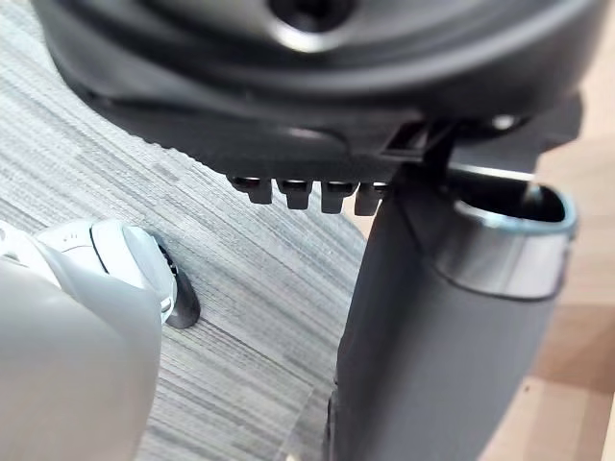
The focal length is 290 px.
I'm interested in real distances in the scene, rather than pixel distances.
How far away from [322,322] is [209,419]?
0.914 feet

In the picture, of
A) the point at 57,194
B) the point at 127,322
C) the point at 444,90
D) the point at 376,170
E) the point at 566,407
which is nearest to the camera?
the point at 444,90

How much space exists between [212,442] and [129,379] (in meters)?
0.463

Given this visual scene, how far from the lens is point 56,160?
0.463 metres

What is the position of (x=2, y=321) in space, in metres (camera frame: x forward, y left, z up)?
(0.106, 0.121, -0.029)

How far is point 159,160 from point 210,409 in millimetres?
468

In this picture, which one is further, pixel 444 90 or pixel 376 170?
pixel 376 170

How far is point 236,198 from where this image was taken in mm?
585

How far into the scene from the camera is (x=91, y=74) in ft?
0.147

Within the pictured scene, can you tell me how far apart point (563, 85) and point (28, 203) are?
63.5 centimetres

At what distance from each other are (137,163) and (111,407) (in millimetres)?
487

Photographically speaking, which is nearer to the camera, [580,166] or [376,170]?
[376,170]

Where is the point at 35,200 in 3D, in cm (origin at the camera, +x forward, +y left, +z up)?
(44.7, 44.8, 7.0)

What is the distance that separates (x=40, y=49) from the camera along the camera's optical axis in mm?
466

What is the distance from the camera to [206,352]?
0.531 m

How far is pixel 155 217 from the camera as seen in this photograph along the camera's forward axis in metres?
0.518

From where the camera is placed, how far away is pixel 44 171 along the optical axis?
0.455 meters

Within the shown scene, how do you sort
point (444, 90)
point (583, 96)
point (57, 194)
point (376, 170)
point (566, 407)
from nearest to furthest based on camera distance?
point (444, 90) → point (376, 170) → point (583, 96) → point (57, 194) → point (566, 407)

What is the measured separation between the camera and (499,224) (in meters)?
0.045

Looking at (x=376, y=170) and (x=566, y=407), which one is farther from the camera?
(x=566, y=407)

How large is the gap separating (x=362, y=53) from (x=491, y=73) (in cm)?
1.8

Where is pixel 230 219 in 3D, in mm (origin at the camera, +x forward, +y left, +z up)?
(575, 180, 51)

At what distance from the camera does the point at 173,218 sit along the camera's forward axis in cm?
53.1
